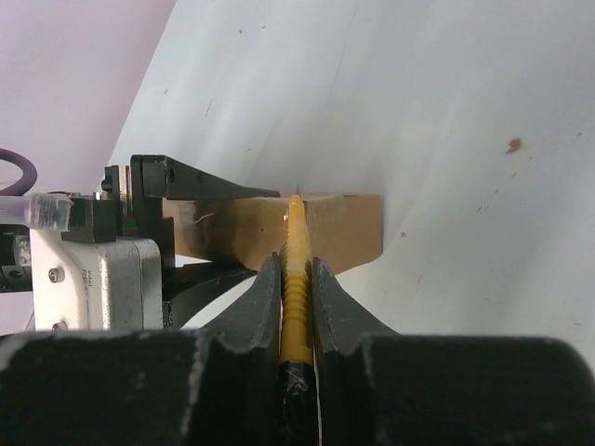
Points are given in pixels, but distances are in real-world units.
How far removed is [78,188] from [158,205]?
586mm

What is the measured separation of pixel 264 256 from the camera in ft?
0.790

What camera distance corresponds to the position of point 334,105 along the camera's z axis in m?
0.359

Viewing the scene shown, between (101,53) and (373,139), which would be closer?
(373,139)

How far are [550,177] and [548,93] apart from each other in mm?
60

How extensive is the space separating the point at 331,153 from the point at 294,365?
277mm

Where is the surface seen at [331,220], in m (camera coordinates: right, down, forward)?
(0.023, 0.000, 0.239)

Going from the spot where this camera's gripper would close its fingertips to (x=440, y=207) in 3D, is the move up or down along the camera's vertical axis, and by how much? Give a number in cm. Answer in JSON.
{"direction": "up", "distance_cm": 2.7}

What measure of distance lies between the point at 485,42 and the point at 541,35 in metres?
0.037

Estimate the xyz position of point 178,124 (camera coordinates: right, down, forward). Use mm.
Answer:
(-177, -143, 539)

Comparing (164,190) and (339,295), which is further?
(164,190)

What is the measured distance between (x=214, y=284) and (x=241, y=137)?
0.831 ft

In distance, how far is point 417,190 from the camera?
0.283m

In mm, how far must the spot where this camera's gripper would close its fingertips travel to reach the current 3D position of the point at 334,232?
97

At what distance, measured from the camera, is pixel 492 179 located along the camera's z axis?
0.251 meters

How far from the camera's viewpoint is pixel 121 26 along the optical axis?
64.5cm

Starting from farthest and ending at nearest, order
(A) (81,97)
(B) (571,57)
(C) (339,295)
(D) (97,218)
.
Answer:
(A) (81,97)
(B) (571,57)
(D) (97,218)
(C) (339,295)

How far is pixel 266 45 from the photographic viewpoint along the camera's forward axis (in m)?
0.452

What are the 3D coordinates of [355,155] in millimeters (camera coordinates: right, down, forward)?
(53, -60, 329)

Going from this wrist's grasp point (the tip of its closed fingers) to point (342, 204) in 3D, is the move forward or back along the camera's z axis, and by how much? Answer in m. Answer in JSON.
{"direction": "forward", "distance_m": 0.100}

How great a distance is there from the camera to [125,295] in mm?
129

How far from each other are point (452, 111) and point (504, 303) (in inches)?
5.85

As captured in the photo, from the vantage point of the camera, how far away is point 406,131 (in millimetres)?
302

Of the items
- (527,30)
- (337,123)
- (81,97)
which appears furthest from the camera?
(81,97)

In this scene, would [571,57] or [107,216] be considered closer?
[107,216]

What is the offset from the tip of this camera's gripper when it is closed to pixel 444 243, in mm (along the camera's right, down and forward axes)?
(109, 0, 111)

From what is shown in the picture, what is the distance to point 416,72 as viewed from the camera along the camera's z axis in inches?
12.21
